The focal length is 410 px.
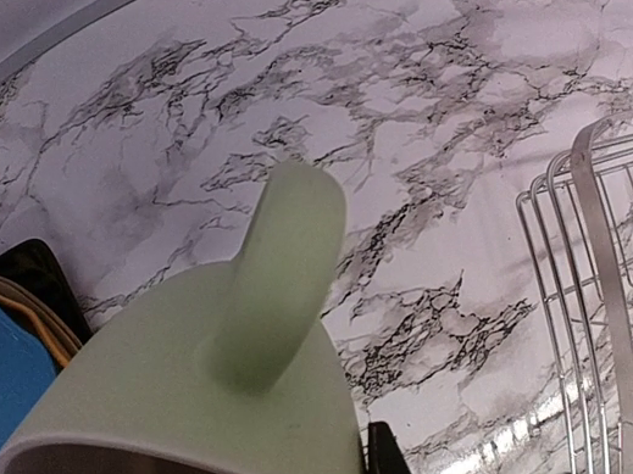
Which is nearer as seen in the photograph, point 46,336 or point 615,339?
point 615,339

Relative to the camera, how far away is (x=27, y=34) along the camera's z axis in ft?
0.807

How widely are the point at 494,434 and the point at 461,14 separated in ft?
0.958

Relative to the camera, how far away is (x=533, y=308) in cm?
23.7

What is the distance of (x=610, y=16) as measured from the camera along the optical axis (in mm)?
262

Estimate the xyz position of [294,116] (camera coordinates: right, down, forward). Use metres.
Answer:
(-0.014, -0.073, 0.243)

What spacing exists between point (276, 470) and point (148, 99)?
0.247m

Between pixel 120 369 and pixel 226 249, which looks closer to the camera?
pixel 120 369

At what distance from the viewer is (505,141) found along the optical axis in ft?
0.807

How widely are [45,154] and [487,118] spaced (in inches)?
11.76

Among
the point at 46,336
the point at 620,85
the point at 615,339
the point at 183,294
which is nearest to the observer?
the point at 183,294

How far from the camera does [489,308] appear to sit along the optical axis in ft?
0.773

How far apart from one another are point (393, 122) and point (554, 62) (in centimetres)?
14.3

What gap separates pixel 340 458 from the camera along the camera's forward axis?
0.222ft

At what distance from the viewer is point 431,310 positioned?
23.5cm

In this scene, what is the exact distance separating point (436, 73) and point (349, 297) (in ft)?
0.509

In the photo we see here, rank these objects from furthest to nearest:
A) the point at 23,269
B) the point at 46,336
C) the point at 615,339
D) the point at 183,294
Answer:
the point at 23,269, the point at 46,336, the point at 615,339, the point at 183,294

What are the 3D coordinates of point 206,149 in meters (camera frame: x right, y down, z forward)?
(-0.067, -0.053, 0.240)

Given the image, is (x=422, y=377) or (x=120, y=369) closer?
(x=120, y=369)

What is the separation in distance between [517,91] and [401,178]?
11.0cm

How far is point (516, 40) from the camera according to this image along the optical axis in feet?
0.834

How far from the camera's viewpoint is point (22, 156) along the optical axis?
236 mm

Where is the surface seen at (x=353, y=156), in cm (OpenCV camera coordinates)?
(2.2, -4.8, 24.2)
